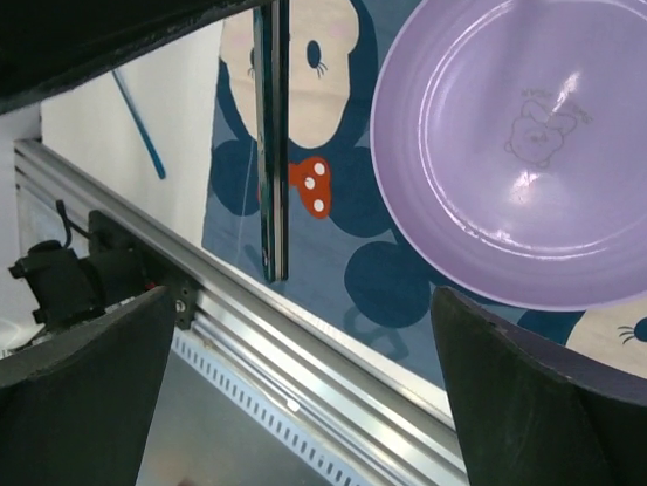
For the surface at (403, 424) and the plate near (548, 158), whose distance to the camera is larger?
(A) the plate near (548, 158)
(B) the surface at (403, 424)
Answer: B
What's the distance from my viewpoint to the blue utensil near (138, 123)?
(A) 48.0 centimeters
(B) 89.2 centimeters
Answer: A
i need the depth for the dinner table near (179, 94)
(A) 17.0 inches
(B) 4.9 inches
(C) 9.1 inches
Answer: A
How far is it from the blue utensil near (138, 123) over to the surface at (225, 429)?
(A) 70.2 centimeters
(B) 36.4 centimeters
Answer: B
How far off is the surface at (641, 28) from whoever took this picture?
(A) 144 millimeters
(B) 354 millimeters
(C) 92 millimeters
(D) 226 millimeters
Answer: D
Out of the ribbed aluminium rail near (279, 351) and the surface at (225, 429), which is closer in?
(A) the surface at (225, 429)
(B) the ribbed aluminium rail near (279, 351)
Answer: B
